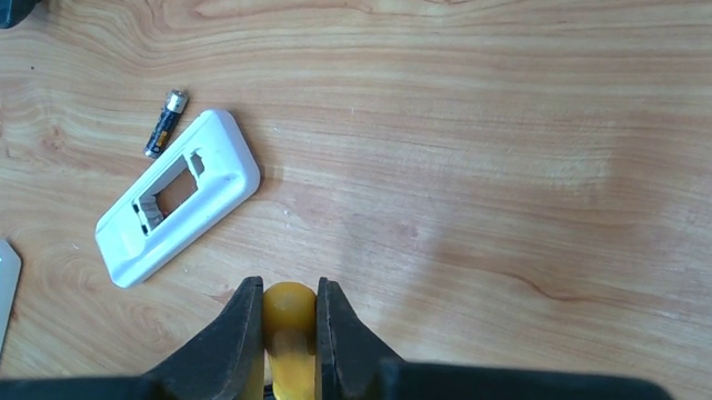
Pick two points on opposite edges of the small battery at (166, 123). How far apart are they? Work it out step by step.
Real size ≈ 4.4 cm
Endpoints: (151, 158), (181, 91)
Apparent size = sqrt((181 - 151)^2 + (158 - 91)^2) = 73 px
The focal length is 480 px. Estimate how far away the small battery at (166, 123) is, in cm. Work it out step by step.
Depth = focal length * real size / apparent size = 480 * 4.4 / 73 = 28.9 cm
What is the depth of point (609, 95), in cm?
15.8
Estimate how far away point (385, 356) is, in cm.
8.8
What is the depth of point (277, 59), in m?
0.232
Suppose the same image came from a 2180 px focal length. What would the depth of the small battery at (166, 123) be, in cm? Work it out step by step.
Depth = focal length * real size / apparent size = 2180 * 4.4 / 73 = 131.4 cm
